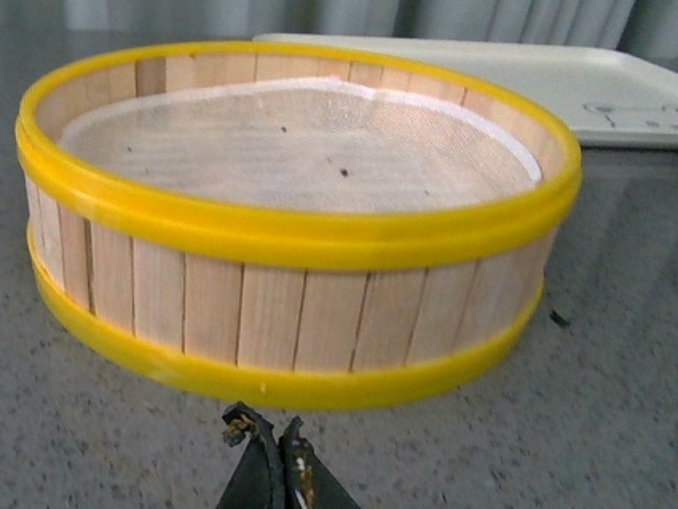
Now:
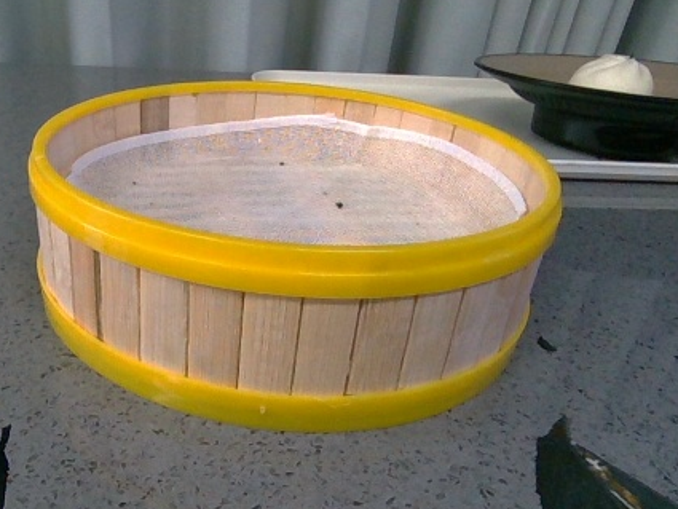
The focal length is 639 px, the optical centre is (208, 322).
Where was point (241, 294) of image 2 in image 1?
[241, 265]
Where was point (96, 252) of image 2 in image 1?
[87, 221]
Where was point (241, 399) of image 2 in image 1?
[241, 377]
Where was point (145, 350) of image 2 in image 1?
[140, 324]
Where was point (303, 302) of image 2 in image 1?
[307, 274]
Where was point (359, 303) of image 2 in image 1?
[367, 276]
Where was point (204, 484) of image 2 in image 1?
[202, 465]
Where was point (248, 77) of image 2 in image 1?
[248, 39]
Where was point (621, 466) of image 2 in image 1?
[637, 449]
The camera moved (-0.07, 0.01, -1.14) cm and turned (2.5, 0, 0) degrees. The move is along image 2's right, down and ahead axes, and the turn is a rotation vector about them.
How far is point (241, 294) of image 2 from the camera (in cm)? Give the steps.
In image 1: (241, 265)
Lens distortion: small
Without the rotation = (241, 265) rotated by (-2.5, 0, 0) degrees = (241, 293)
Parallax in y = 293 − 294 = -1 px, too small to triangulate
Depth ≈ 18.8 cm
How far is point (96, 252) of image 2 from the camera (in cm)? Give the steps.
In image 1: (87, 221)
Lens distortion: small
Without the rotation = (87, 221) rotated by (-2.5, 0, 0) degrees = (88, 249)
Parallax in x = 88 − 96 = -8 px, too small to triangulate
Depth ≈ 20.6 cm
